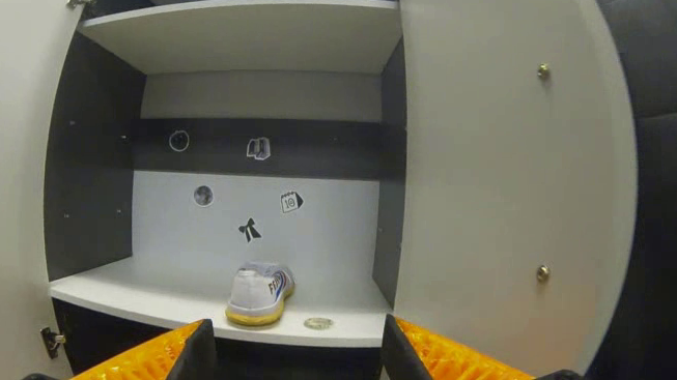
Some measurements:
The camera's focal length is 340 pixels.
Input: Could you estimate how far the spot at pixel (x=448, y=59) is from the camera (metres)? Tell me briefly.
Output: The camera sees the spot at pixel (x=448, y=59) at a depth of 0.240 m.
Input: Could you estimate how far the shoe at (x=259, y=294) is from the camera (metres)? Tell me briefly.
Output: The camera sees the shoe at (x=259, y=294) at a depth of 0.343 m.
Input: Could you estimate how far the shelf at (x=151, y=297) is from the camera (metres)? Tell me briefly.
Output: The camera sees the shelf at (x=151, y=297) at a depth of 0.379 m.
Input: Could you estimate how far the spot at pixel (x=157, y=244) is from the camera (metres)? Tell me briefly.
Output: The camera sees the spot at pixel (x=157, y=244) at a depth of 0.573 m.
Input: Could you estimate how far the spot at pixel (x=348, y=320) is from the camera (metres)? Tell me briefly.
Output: The camera sees the spot at pixel (x=348, y=320) at a depth of 0.396 m.
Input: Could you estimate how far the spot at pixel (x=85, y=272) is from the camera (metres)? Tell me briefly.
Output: The camera sees the spot at pixel (x=85, y=272) at a depth of 0.403 m.
